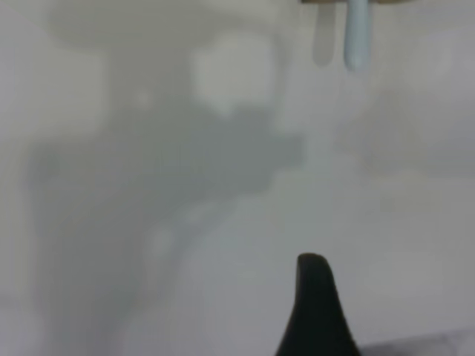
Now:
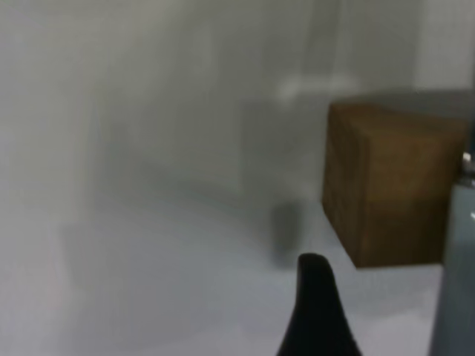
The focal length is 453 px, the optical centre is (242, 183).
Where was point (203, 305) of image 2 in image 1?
[246, 75]
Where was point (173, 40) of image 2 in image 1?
out of view
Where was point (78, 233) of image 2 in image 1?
[188, 26]
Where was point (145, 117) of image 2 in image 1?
out of view
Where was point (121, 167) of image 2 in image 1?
out of view
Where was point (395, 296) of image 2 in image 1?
[343, 76]
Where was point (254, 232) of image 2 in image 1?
[273, 32]
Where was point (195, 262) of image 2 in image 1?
[244, 48]
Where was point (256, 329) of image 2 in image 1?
[272, 93]
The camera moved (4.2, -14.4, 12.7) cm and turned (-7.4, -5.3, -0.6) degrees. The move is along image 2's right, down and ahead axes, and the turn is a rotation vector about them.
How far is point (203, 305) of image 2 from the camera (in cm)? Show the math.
In image 1: (246, 75)
Lens distortion: small
Corrected for the turn = (246, 75) rotated by (7.4, 5.3, 0.6) degrees = (291, 10)
Shift in y = 10 - 305 = -295 px
Pixels from centre = 10 - 183 = -173 px
Depth = (focal length * move down - pixels from centre * move ahead) / shift = (453 * (-14.4) - (-173) * 12.7) / (-295) = (-6523.2 - (-2197.1)) / (-295) = -4326.1 / (-295) = 14.7 cm
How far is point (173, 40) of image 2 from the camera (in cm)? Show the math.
In image 1: out of view, so can't triangulate
Depth ~ 11.7 cm
